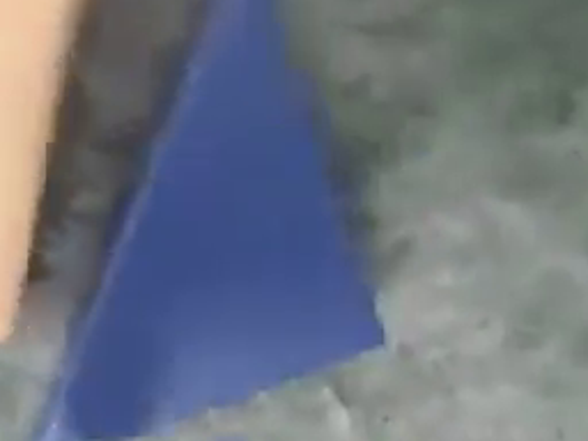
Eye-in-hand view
(1) How far does the dark blue triangle at pixel (219, 246) lie from the point of view of this shot? Report lengths in cm.
Solution: Somewhere near 11.6 cm.
(2) Tell me how far into the scene the spot at (267, 226) sits, measured from the camera. Report lengths in cm.
Solution: Roughly 11.6 cm.
(3) Would you say the spot at (529, 184) lies more than 8 cm from where the camera is? Yes or no?
Solution: Yes.
(4) Can you measure the dark blue triangle at pixel (219, 246) to the spot at (267, 226)? Report lengths in cm.
Solution: Approximately 0.6 cm.
(5) What is the direct line distance between the spot at (302, 159) and the spot at (246, 120)? Report lengths in cm.
Solution: About 0.8 cm apart.
(6) Estimate depth: the spot at (246, 120). Report lengths in cm.
Solution: 11.1 cm, roughly.
(7) i need the depth for the spot at (341, 240)
Report lengths in cm.
Solution: Depth: 11.8 cm.
(8) Distance, the spot at (568, 102) to the spot at (120, 341)? Report lengths in cm.
Solution: My estimate is 5.7 cm.
